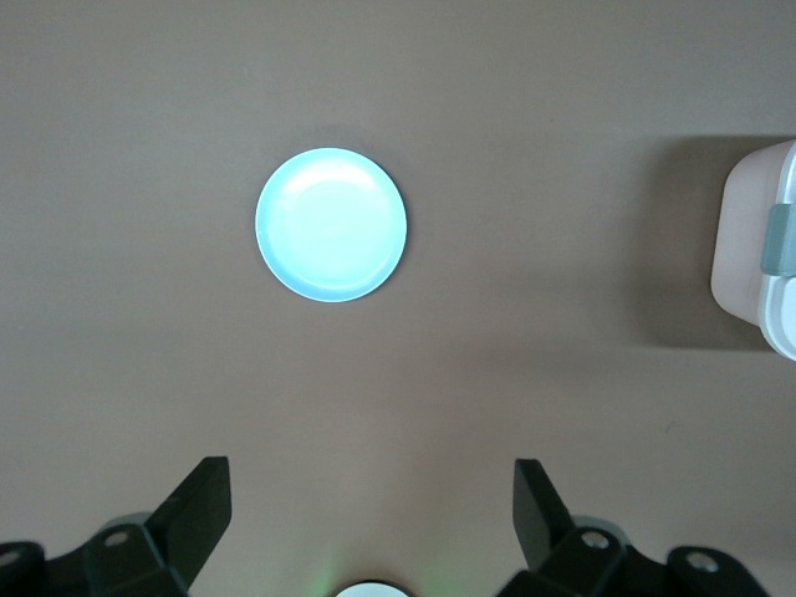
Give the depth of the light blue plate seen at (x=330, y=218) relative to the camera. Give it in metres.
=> 0.595 metres
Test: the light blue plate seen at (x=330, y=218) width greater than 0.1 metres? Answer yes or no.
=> yes
